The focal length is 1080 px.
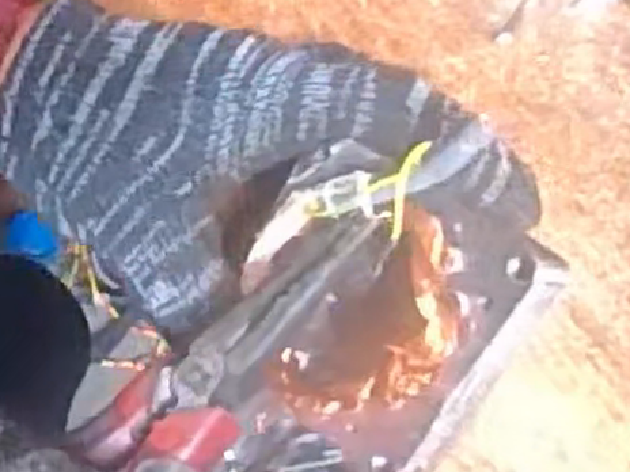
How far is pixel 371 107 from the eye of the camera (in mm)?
300

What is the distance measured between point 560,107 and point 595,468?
0.135 metres

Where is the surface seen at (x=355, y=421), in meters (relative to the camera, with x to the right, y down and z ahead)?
(0.010, 0.050, 0.302)

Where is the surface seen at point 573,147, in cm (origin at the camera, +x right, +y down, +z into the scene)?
(8.7, -3.2, 40.1)

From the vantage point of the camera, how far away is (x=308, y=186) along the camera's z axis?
30.2 cm

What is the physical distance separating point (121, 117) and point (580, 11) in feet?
0.691

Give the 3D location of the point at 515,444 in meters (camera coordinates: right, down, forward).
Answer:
(0.056, 0.061, 0.338)

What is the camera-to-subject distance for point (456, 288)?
0.289m

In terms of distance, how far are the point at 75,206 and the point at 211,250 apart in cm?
4.1

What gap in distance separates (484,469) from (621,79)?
0.544 ft

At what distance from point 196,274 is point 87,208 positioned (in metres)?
0.037

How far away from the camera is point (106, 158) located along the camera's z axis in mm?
301

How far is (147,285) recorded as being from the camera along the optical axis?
30.5 cm

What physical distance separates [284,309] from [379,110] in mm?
62

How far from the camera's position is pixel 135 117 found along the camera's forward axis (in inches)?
11.80

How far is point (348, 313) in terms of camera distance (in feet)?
1.093

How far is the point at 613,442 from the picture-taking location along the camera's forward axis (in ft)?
1.128

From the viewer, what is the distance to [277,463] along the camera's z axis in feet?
3.597
